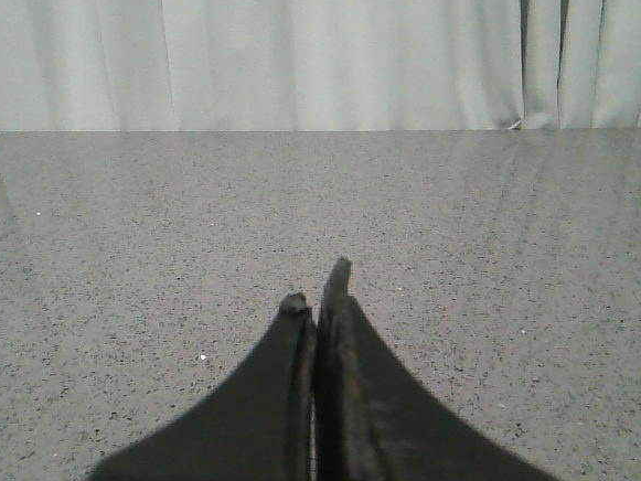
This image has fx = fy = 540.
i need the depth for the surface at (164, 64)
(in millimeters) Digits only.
776

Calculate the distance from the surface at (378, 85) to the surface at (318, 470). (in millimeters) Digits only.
752

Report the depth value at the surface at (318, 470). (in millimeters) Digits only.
97

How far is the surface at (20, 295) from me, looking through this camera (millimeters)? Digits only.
443

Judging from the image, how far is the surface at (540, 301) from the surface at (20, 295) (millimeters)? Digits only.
412

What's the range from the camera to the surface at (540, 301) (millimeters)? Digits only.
425

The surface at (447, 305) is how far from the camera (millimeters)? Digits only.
422

